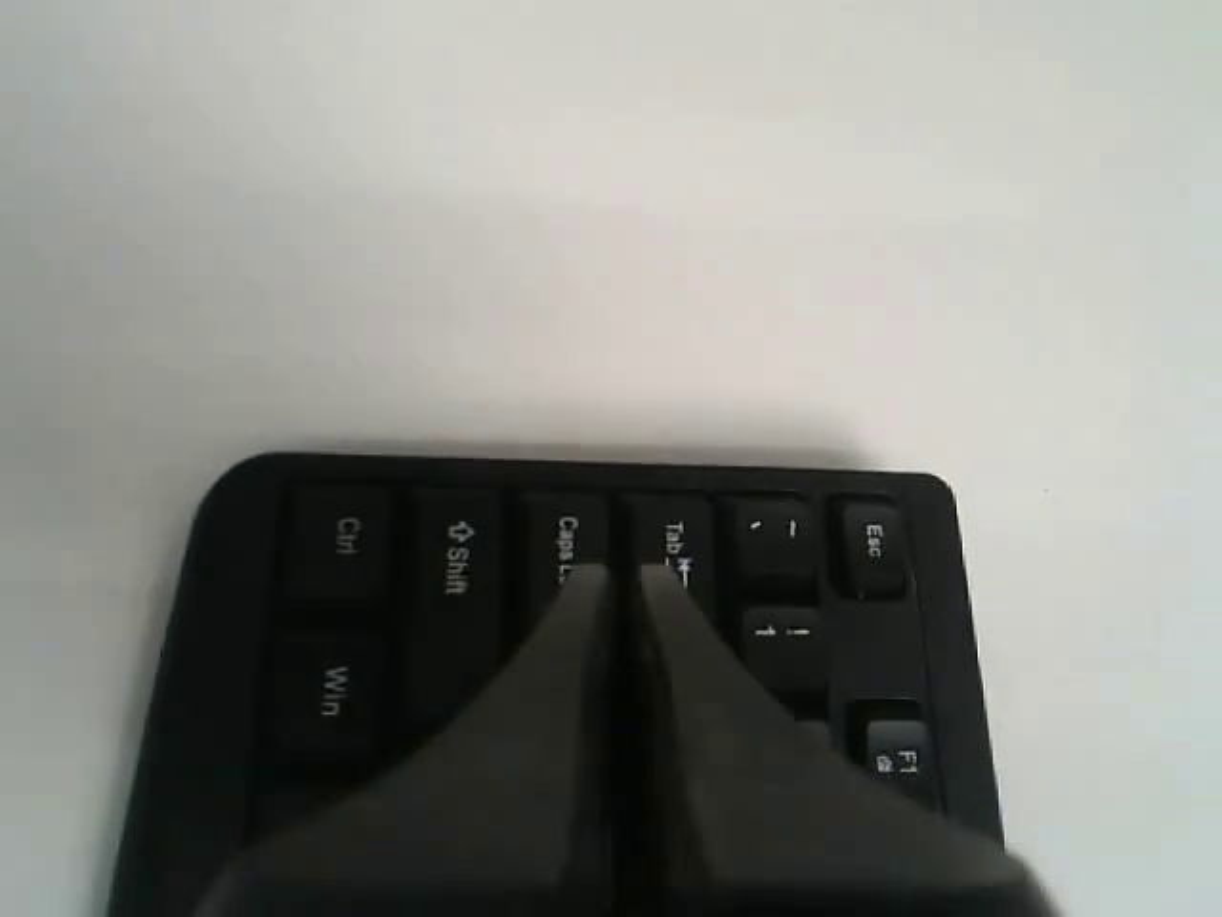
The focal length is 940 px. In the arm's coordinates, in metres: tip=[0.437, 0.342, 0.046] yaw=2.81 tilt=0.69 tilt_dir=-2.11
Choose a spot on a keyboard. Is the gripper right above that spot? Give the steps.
Keyboard: pixel (358, 591)
Going straight down, the gripper lands at: (557, 696)
Gap right in the picture: about -0.037 m
Gap up in the picture: about 0.016 m
Picture right, in the arm's axes = (cos(yaw), sin(yaw)) = (cos(2.81), sin(2.81)) = (-0.946, 0.326)
Picture up, in the arm's axes = (-sin(yaw), cos(yaw)) = (-0.326, -0.946)
Move = gap right * picture right + gap up * picture up = -0.037 * (-0.946, 0.326) + 0.016 * (-0.326, -0.946) = (0.030, -0.027) m
Goal = tip + move = (0.437, 0.342) + (0.030, -0.027) = (0.467, 0.315) m
Distance to move = sqrt(0.030^2 + (-0.027)^2) = 0.040 m
Lined up (within 0.02 m)? 0.040 >= 0.02, so no
